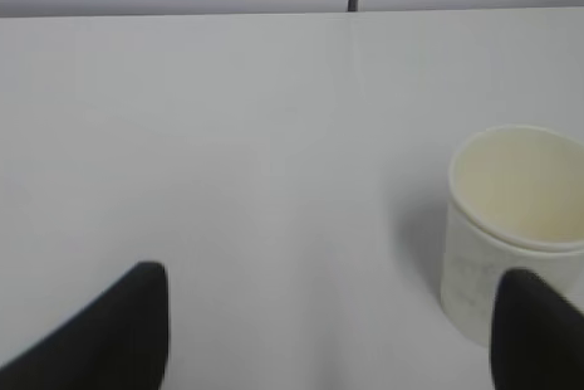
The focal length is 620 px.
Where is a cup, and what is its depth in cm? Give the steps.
Pixel: (539, 201)
Edges: (443, 306), (575, 141)
Size in pixels = √((575 − 443)² + (306 − 141)²) = 211 px
Actual size ≈ 9.9 cm
Depth = focal length × actual size / size in pixels = 620 × 9.9 / 211 = 29.1 cm
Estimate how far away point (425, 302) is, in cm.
30.8
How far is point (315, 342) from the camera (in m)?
0.289
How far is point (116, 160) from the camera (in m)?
0.377
